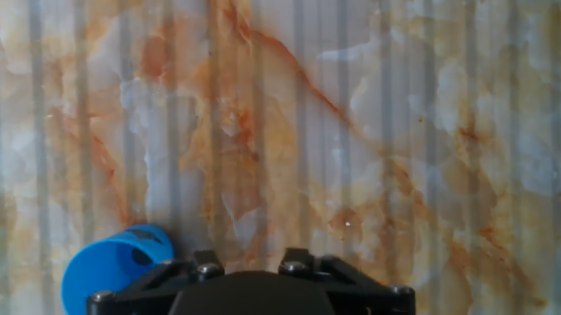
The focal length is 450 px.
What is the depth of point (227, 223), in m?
0.414
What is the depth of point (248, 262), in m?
0.416
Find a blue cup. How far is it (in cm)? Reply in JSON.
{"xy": [117, 267], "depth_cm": 39.8}
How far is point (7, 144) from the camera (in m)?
0.406
